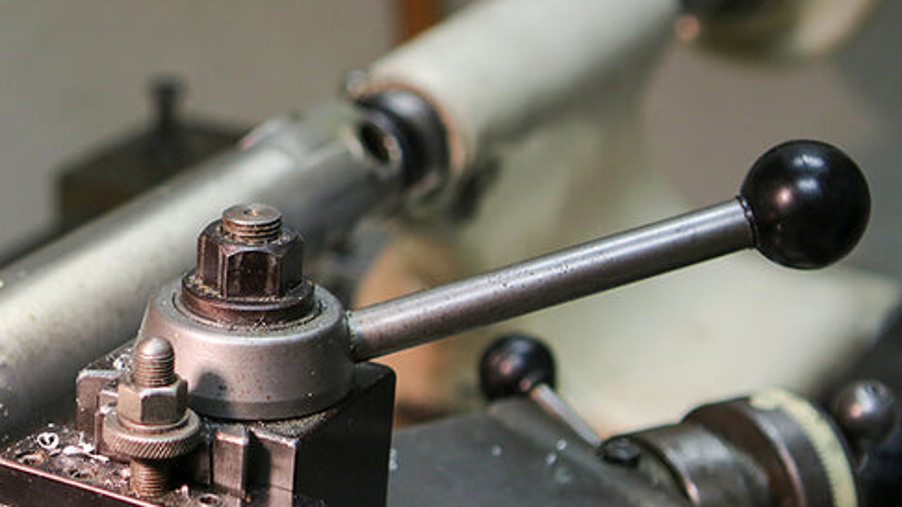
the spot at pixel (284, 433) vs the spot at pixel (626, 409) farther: the spot at pixel (626, 409)
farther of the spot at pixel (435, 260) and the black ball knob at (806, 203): the spot at pixel (435, 260)
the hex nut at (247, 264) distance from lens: 68.9 cm
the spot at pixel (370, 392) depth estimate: 70.2 cm
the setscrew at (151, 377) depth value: 66.7 cm
